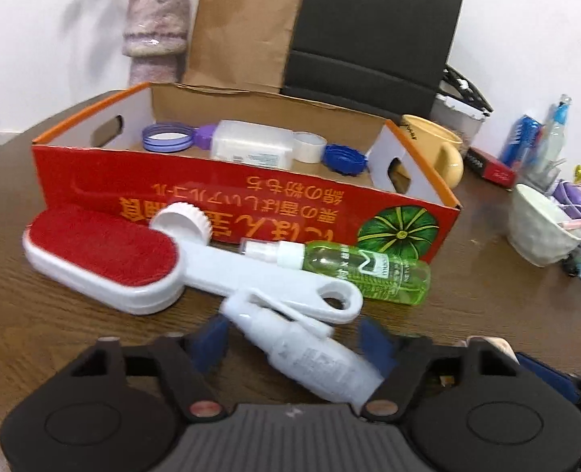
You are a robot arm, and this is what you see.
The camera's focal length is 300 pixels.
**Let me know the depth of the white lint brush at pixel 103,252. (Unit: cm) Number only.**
15.7

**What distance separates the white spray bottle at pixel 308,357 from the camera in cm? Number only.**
12.3

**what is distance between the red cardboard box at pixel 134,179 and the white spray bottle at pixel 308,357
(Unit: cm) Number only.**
15.6

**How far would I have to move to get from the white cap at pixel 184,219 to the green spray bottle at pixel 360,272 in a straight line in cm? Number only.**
11.5

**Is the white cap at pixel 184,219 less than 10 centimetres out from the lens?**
no

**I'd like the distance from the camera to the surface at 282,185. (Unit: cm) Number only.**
18.1

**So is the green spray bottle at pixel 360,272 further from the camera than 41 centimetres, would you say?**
no

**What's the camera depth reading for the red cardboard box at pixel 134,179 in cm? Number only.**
18.1

